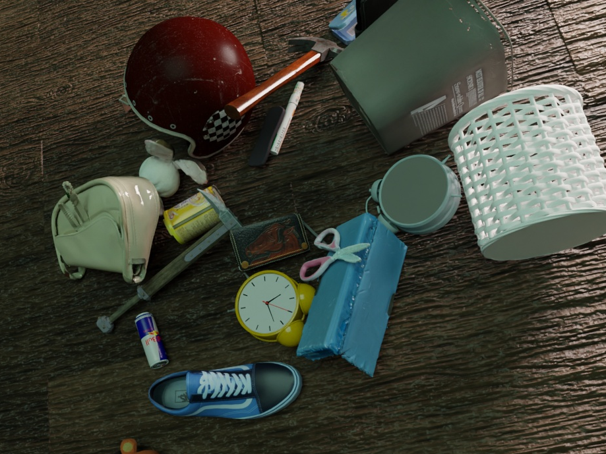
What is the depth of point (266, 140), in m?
1.095
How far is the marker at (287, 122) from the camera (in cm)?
110.4
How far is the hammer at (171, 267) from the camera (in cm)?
104.3
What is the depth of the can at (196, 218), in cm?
106.4
